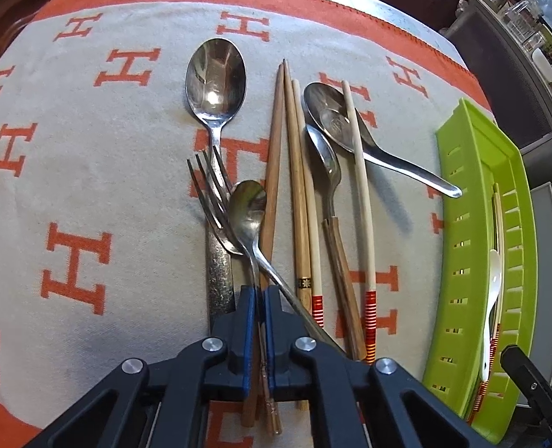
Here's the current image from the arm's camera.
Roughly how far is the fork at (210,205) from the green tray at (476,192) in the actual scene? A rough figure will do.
18 cm

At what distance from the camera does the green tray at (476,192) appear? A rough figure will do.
15 cm

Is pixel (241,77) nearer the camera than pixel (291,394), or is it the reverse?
Pixel (291,394)

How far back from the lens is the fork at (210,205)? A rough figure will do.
14 cm

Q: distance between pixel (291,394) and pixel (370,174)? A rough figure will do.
15 cm

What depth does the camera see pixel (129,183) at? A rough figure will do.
13 cm

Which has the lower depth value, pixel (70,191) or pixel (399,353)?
Pixel (70,191)

